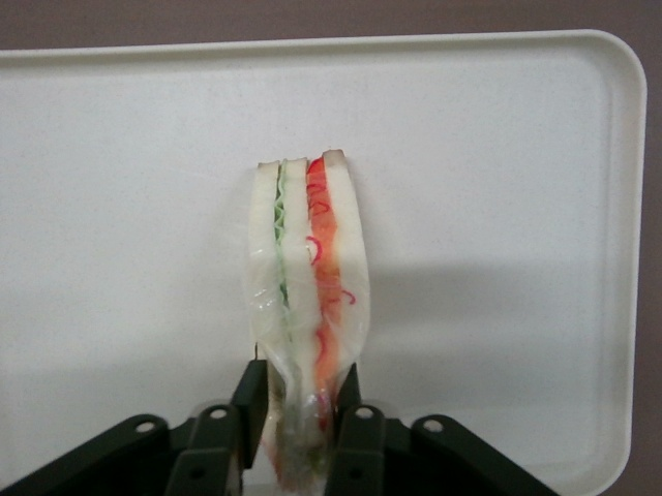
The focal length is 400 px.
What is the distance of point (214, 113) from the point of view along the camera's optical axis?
0.689 ft

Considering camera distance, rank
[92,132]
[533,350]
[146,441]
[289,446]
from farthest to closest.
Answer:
[533,350] → [92,132] → [289,446] → [146,441]

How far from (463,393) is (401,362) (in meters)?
0.04

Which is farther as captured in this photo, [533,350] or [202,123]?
[533,350]

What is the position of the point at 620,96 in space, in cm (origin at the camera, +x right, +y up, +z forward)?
(15.6, 8.5, 21.7)

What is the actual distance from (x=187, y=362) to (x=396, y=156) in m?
0.16

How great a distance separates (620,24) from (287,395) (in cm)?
25.2

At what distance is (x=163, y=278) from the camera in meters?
0.22

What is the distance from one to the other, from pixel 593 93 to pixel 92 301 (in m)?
0.30

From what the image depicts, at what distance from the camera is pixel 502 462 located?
0.311ft

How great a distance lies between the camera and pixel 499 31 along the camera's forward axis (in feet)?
0.69

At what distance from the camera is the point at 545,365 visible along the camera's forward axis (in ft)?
0.77

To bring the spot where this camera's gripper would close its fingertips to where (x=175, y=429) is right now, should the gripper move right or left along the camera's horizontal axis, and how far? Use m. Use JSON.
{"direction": "left", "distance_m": 0.034}

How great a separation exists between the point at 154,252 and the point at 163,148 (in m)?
0.06

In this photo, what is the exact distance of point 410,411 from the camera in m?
0.24

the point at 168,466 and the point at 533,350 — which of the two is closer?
the point at 168,466

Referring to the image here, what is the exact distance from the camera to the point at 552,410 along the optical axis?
0.24 m

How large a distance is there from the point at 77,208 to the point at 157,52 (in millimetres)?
92

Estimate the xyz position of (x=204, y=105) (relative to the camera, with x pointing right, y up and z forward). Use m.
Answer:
(-0.068, 0.077, 0.209)

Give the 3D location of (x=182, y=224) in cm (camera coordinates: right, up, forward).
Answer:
(-8.2, 1.6, 21.7)

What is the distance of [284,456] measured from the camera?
0.473 ft

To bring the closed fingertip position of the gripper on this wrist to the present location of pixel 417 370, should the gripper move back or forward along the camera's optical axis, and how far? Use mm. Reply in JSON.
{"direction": "forward", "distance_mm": 69}

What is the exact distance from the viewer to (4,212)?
0.694 ft

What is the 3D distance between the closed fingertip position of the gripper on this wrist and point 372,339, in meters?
0.07

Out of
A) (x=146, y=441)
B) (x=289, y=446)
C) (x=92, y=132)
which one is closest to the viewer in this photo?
(x=146, y=441)

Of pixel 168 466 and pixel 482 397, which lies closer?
pixel 168 466

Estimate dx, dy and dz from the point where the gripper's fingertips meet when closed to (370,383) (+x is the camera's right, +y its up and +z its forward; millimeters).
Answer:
(34, -23, 69)
